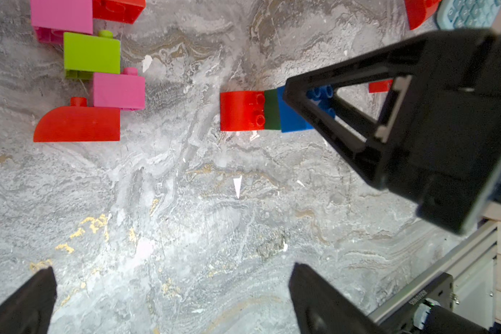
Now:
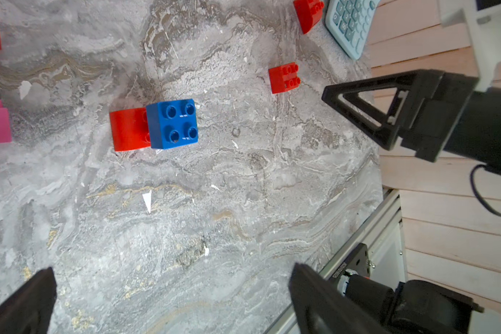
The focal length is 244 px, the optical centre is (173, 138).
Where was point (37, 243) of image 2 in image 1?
[142, 208]
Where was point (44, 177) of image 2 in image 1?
[154, 148]
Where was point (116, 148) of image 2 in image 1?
[222, 128]
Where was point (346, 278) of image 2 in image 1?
[426, 308]
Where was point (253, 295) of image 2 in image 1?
hidden
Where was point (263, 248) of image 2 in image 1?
[340, 256]
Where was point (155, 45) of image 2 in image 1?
[260, 30]
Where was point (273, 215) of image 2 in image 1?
[354, 223]
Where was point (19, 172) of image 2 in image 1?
[135, 139]
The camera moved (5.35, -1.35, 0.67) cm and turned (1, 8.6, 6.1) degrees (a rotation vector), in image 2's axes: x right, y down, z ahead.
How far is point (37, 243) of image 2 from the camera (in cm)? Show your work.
In image 1: (142, 208)
Lens distortion: small, but non-square pixels can throw off triangulation
Depth ≈ 17.9 cm
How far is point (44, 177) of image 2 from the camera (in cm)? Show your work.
In image 1: (154, 148)
Lens distortion: small
With the camera's turn undone = (154, 148) rotated by (-1, -8.6, -6.1) degrees = (118, 157)
Disparity in x = 118 - 44 = 74 px
Pixels from centre = 118 - 173 = -55 px
Depth = (focal length * move right - pixels from centre * move ahead) / disparity = (244 * 5.35 - (-55) * 0.67) / 74 = (1305.4 - (-36.85)) / 74 = 1342.25 / 74 = 18.1 cm
